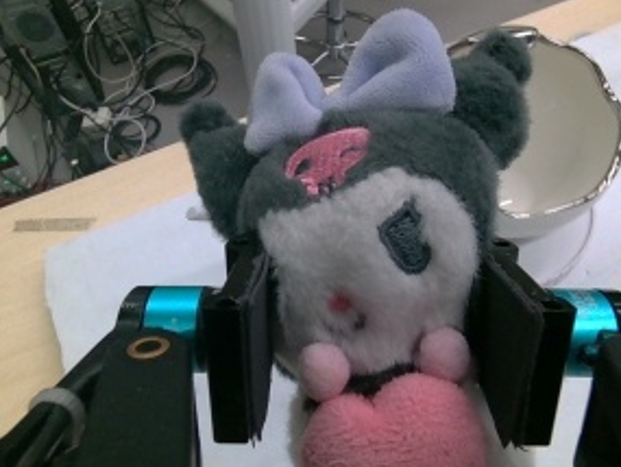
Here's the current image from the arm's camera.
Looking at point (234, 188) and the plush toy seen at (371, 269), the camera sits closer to the plush toy seen at (371, 269).
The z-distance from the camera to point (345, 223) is 3.2 inches.
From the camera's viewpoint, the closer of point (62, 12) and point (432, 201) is point (432, 201).
